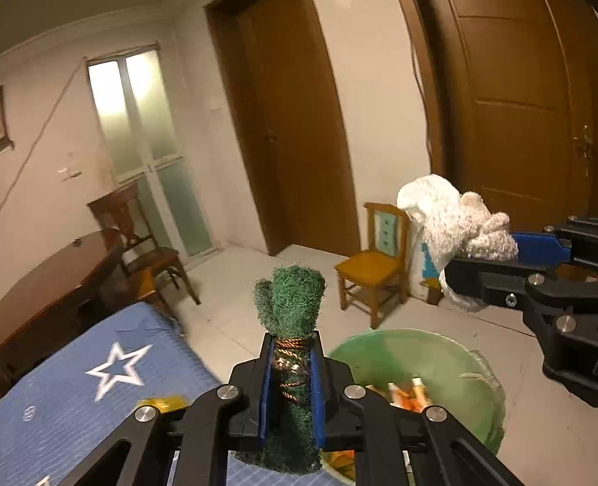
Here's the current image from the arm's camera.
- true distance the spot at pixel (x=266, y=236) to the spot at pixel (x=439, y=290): 129 centimeters
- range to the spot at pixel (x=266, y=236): 201 centimeters
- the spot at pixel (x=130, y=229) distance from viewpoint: 164 centimeters
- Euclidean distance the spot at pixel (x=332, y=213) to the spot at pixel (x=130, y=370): 151 centimeters
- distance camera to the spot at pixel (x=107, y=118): 150 centimeters
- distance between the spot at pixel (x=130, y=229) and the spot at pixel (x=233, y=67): 133 centimeters
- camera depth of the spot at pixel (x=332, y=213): 171 centimeters
